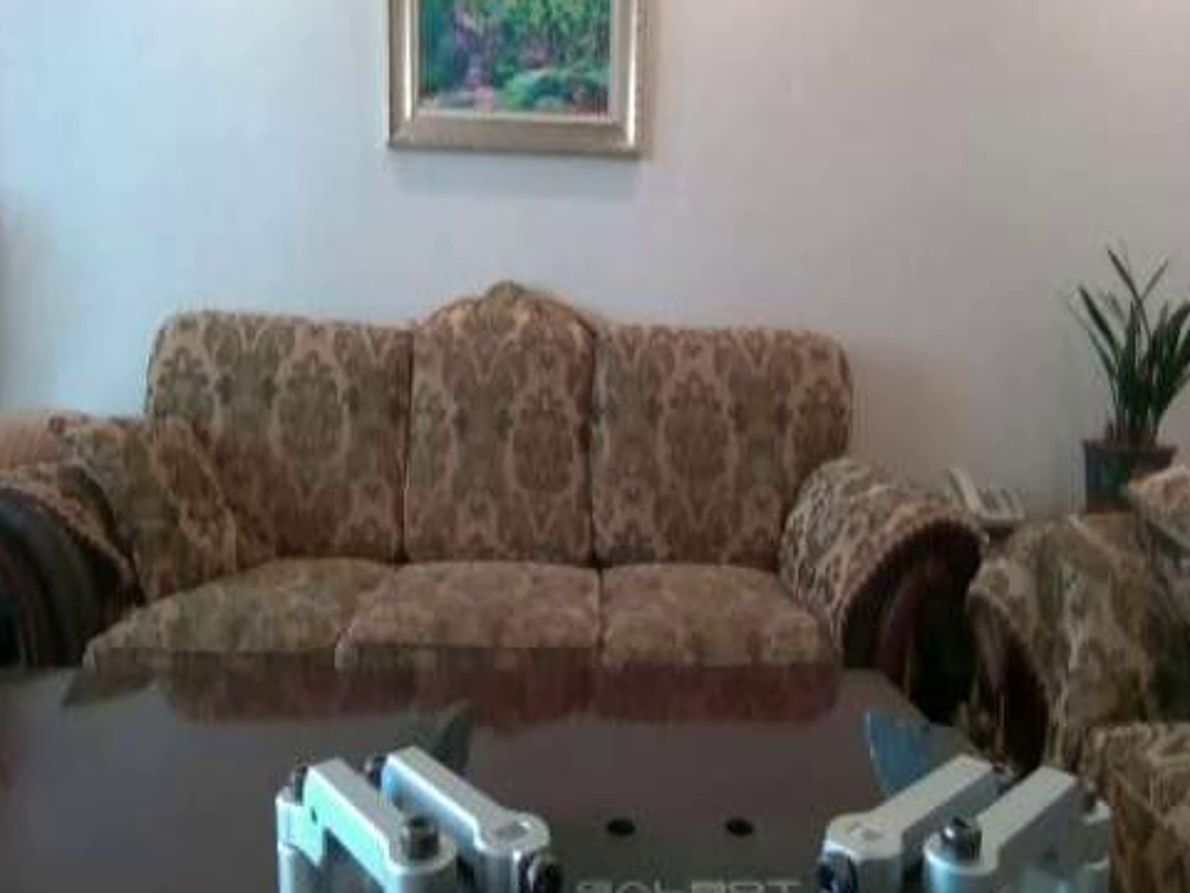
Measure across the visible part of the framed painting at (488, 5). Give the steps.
Physical span ≈ 80.7 cm
Edges: (391, 4), (647, 7)
Span in the image = √((647 - 391)² + (7 - 4)²) = 256 px
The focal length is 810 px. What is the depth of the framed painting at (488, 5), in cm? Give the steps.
Distance = focal length · physical span / span in the image = 810 · 80.7 / 256 = 255.3 cm
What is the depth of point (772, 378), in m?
2.369
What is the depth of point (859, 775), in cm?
107.1
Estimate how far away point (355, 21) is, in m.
2.571
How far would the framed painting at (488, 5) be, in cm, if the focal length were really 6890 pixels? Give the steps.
Distance = focal length · physical span / span in the image = 6890 · 80.7 / 256 = 2172.0 cm
